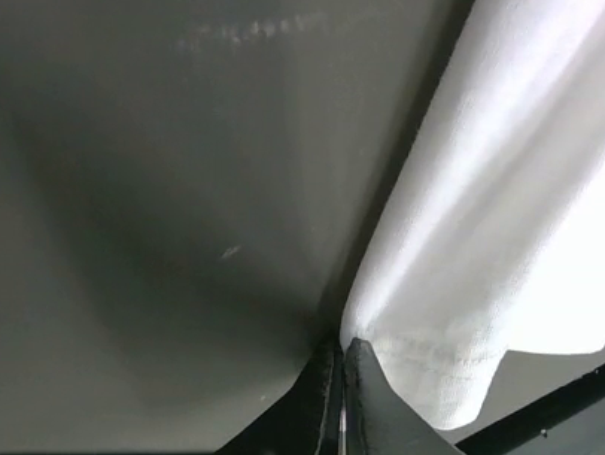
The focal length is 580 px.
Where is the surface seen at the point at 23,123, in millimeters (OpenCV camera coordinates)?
(-37, -14, 81)

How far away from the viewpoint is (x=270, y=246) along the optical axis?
4.59 inches

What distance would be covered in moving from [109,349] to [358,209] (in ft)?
0.184

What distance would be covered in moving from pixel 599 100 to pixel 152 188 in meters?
0.103

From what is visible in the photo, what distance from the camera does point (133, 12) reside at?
0.080 m

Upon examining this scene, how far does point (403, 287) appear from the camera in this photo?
0.139 m

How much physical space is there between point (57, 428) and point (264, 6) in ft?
0.297

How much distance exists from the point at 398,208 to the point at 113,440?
81 mm

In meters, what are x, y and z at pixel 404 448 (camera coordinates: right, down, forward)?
(0.014, 0.030, 0.077)

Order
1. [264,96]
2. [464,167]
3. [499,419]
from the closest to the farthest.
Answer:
[264,96], [464,167], [499,419]

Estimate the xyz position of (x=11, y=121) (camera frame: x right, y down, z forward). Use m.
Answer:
(-0.038, -0.014, 0.080)

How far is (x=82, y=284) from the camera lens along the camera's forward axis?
10.1 cm

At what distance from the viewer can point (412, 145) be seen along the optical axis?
0.384 ft

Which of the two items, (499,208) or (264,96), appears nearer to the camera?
(264,96)

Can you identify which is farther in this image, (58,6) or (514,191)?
(514,191)

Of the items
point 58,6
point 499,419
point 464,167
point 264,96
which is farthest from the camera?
point 499,419

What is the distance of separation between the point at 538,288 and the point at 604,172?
4.0 centimetres

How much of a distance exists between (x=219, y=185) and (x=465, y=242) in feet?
0.220

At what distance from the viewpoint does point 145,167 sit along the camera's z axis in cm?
9.3

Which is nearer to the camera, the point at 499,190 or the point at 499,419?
the point at 499,190

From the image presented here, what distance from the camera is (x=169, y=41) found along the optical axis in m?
0.084

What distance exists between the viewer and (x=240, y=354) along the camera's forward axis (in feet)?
0.433

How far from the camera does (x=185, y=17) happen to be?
8.3cm
